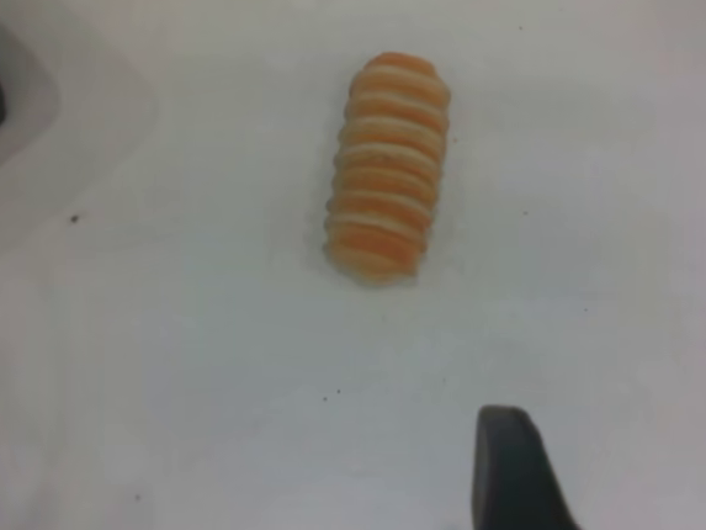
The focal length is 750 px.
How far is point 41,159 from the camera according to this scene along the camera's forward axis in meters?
0.476

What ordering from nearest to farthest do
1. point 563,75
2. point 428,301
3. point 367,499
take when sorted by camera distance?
point 367,499 < point 428,301 < point 563,75

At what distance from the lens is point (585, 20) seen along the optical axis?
51.0 cm

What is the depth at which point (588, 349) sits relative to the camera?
0.424m

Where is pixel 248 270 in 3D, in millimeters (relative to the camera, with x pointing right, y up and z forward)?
(-63, -3, 446)

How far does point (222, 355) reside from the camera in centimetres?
42.6

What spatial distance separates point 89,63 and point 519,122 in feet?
0.939

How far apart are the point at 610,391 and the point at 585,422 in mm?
23

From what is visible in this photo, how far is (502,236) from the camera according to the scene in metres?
0.452

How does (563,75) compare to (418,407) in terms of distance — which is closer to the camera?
(418,407)

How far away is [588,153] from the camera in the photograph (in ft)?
1.548

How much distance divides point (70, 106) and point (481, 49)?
27.2cm

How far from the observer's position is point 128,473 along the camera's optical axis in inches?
15.82

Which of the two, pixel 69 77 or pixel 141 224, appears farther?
pixel 69 77

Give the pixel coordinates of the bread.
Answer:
[387, 167]

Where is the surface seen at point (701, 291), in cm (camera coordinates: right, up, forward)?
(19.9, -1.5, 43.6)

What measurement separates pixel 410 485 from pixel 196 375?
13.3cm

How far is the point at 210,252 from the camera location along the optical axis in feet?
1.478
